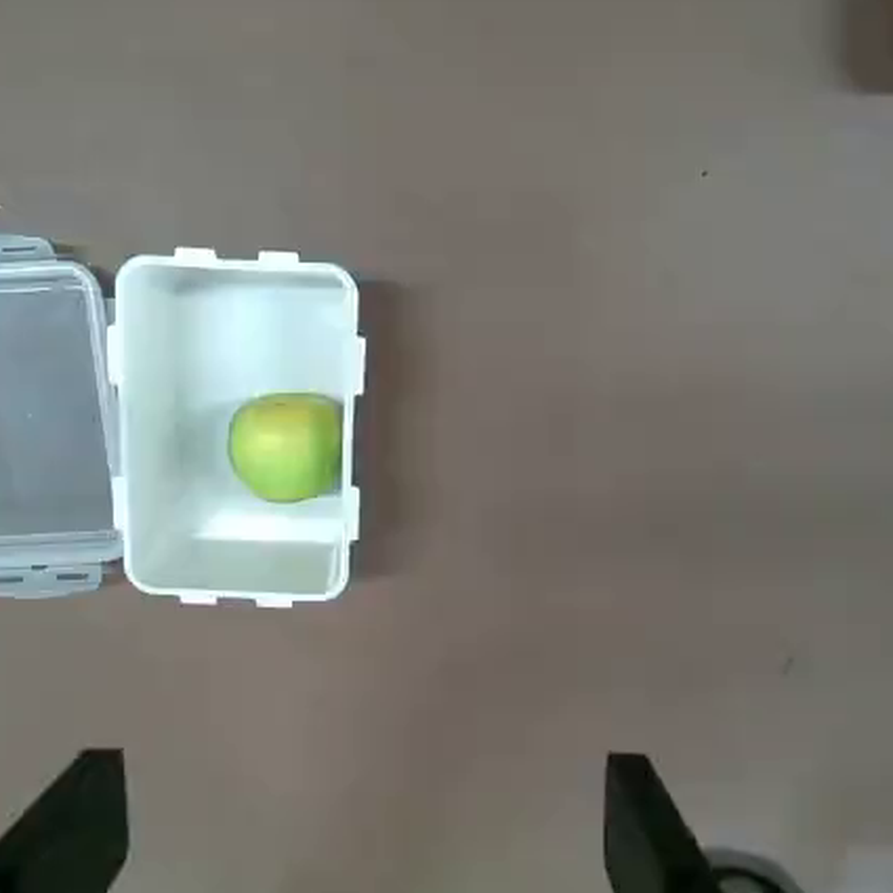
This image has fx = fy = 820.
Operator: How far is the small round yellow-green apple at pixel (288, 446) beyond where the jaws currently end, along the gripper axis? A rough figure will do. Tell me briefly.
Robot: Approximately 37 centimetres.
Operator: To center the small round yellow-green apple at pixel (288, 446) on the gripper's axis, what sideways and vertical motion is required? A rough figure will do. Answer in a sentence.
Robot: It's 8 centimetres to the left and 4 centimetres up.
